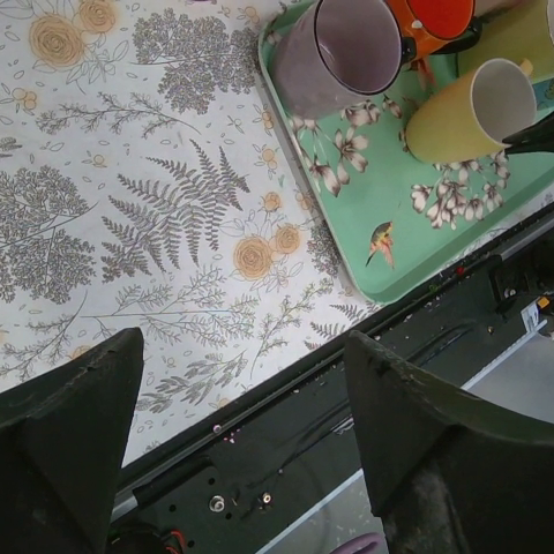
Is the pale yellow-green ceramic mug near [464, 124] less than 40 mm wide?
A. Yes
B. No
Answer:
B. No
which way does the orange mug near [438, 23] move in the image to get to the green tray near [404, 210], up or down?
A. down
B. up
Answer:
A. down
Up or down: where is the pale yellow-green ceramic mug near [464, 124] in the image relative to the orange mug near [438, 23]?
A. down
B. up
Answer:
A. down
